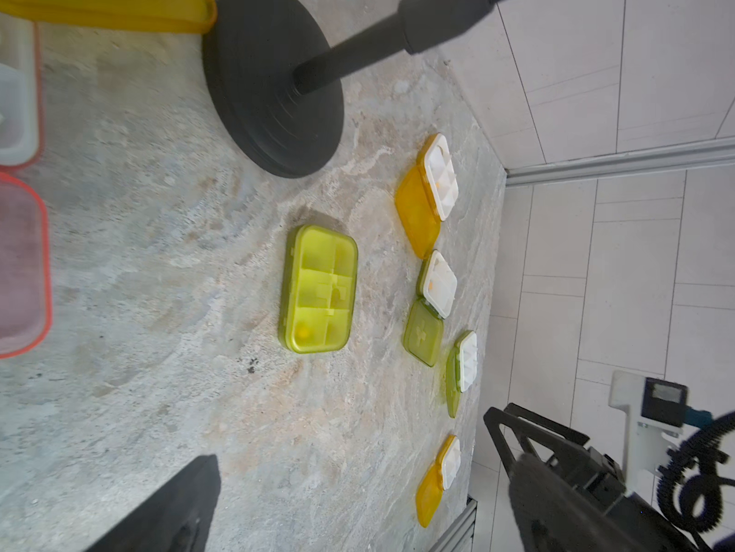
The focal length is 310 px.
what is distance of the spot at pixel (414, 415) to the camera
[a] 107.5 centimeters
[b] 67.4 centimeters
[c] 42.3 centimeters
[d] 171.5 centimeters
c
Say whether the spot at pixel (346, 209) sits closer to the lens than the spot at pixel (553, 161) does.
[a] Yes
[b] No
a
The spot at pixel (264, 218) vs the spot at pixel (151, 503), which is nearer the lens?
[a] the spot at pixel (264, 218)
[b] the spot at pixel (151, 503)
b
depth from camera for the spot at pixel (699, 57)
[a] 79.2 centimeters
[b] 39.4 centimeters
b
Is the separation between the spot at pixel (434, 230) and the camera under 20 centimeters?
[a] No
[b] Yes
a
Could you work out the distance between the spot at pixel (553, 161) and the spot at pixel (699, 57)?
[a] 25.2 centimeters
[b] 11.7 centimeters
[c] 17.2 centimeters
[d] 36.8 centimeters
a
